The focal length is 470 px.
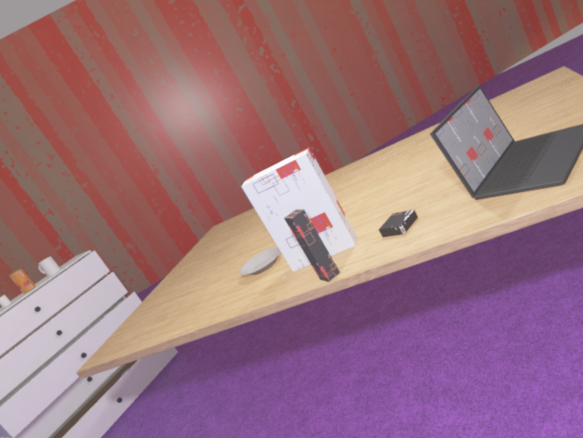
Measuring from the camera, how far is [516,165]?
1.157 metres

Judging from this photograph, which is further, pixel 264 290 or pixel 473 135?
pixel 264 290

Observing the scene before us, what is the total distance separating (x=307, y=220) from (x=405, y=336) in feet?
3.063

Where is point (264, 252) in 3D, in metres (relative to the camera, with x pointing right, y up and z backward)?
(-0.091, -0.112, -1.575)

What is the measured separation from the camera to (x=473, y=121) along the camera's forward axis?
1.220 metres

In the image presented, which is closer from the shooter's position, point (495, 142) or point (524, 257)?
point (495, 142)

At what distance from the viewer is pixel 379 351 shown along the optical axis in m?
1.835

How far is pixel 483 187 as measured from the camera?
1.147m

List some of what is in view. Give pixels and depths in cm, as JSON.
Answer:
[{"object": "box", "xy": [299, 191], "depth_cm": 124.5}, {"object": "laptop", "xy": [501, 155], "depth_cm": 125.0}, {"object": "plate", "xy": [261, 262], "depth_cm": 155.5}]

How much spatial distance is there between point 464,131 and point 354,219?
43.8 centimetres

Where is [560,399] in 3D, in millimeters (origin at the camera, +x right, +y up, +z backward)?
(725, -486, -1233)

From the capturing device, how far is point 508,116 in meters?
1.573

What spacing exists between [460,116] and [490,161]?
0.475 ft

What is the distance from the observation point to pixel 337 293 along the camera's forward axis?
245.2 cm

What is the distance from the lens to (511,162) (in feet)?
3.901

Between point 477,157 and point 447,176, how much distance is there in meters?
0.194

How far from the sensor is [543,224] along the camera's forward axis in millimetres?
2014

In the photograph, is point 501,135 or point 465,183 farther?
point 501,135
